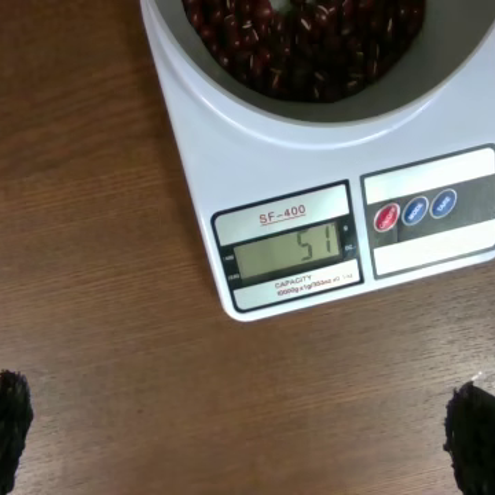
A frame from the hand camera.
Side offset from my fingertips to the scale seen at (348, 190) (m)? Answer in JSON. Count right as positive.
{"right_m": 0.049}
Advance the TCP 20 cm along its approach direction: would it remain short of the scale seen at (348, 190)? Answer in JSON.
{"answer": false}
